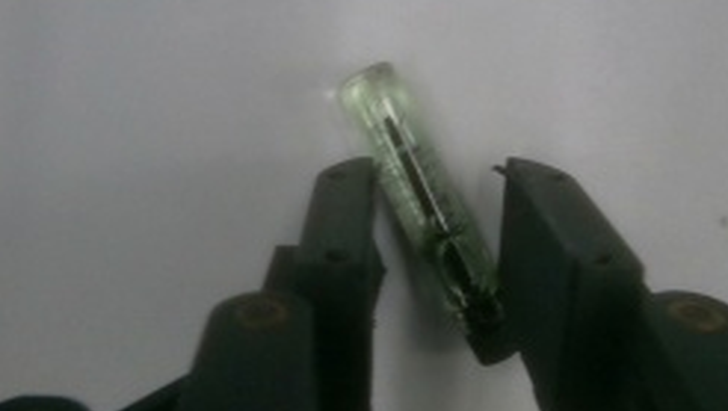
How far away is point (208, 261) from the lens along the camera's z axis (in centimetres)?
11.2

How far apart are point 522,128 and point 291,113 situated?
40mm

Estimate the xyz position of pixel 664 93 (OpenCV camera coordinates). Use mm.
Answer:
(53, -20, 110)

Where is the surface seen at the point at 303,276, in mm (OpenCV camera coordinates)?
(-6, 8, 70)

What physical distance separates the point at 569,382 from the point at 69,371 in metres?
0.084

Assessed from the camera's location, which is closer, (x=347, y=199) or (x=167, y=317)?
(x=347, y=199)

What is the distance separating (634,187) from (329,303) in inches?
2.60

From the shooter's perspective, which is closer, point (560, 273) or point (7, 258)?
point (560, 273)

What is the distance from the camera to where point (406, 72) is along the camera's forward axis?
111 millimetres

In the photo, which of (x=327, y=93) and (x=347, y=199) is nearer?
(x=347, y=199)

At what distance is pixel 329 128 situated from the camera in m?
0.111

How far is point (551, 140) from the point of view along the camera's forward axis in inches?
4.36

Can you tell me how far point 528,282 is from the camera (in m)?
0.083

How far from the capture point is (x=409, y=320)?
112 mm

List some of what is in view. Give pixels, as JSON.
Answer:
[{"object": "small clear cylindrical tube", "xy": [421, 202]}]

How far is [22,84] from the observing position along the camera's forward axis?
0.112m

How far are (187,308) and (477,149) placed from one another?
0.187 ft

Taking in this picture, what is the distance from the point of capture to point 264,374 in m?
0.059
